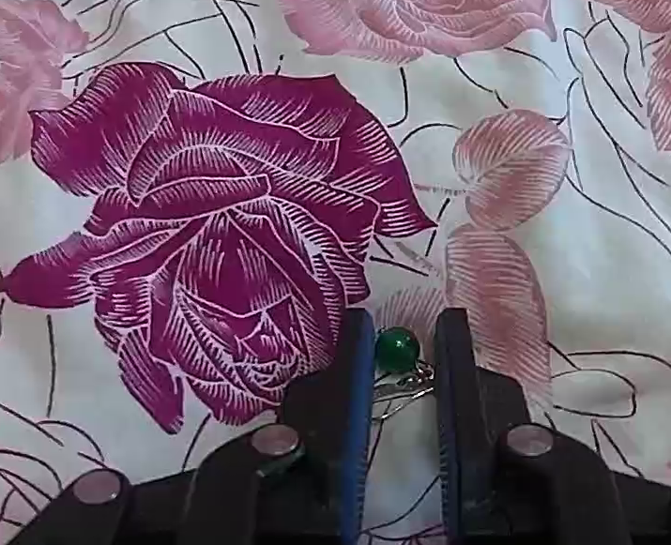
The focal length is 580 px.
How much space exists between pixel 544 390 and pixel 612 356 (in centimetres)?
1.7

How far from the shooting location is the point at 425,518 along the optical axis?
102 millimetres

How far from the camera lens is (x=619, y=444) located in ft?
0.351

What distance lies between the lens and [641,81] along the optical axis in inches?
5.62

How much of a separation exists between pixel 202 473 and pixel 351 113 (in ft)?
0.295

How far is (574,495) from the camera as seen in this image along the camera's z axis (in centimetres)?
6.7

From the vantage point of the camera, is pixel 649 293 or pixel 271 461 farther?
pixel 649 293

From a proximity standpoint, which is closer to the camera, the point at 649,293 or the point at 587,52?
the point at 649,293

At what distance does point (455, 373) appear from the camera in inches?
3.76

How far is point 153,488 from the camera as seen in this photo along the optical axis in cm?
7.8

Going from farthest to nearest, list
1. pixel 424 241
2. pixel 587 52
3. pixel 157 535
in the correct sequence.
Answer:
1. pixel 587 52
2. pixel 424 241
3. pixel 157 535

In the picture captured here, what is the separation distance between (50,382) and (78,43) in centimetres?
8.9

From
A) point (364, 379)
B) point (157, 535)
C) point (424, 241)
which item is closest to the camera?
point (157, 535)

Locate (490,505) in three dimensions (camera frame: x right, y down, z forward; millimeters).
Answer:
(20, 32, 71)

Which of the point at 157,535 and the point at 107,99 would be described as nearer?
the point at 157,535

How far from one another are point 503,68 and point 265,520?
0.122m

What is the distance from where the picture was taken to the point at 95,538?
0.211ft

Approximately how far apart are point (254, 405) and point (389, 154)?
0.207ft

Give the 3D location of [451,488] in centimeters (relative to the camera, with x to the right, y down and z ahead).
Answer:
(1.6, 3.1, 7.7)

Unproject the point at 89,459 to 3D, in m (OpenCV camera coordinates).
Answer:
(-0.046, 0.036, 0.097)

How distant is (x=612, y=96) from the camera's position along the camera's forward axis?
14.0 cm

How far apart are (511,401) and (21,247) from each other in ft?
0.333

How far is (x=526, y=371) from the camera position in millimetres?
112
